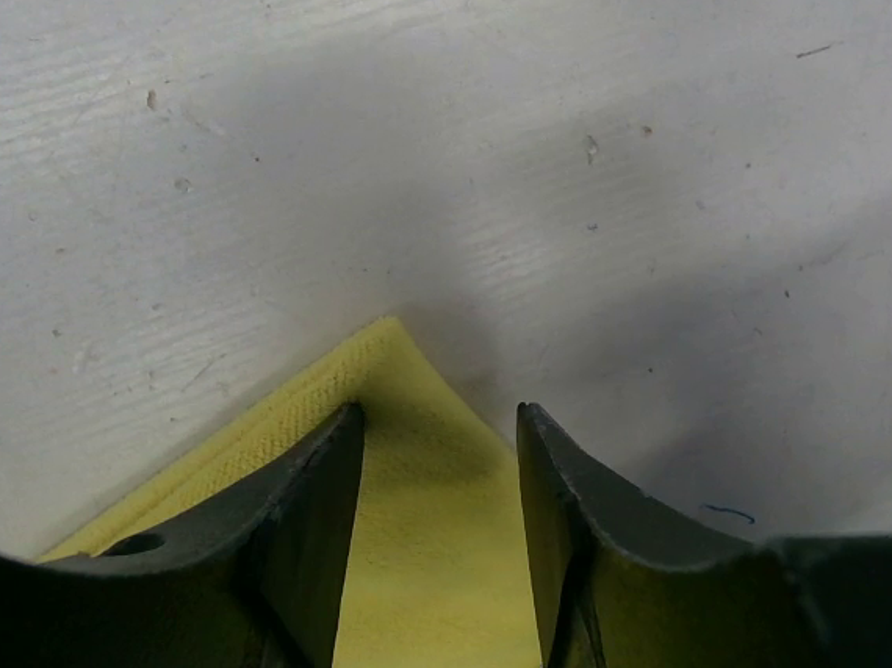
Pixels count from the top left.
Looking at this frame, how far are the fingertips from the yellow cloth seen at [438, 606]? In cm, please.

Approximately 7.6 cm

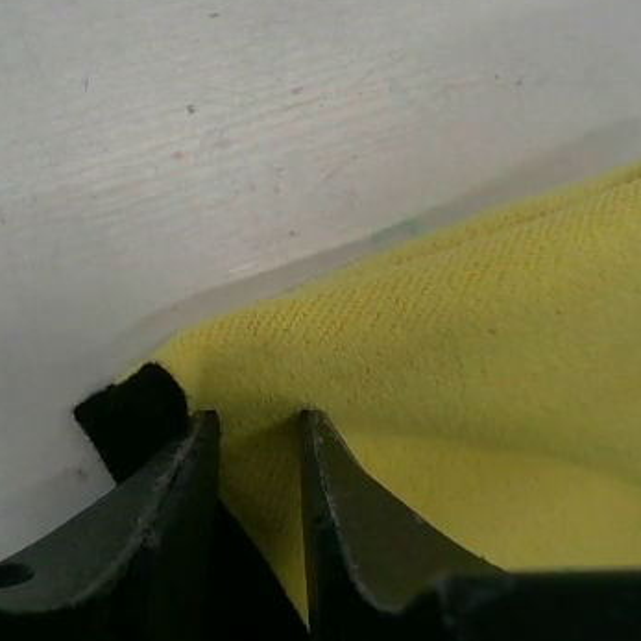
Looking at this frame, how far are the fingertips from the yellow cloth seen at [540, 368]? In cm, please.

Approximately 6.5 cm

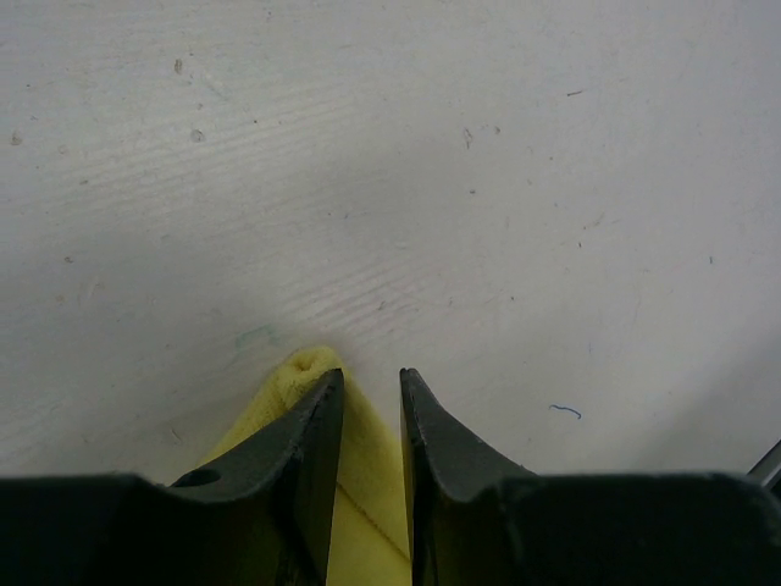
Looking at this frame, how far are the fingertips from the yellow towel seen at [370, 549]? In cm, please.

Approximately 7.3 cm

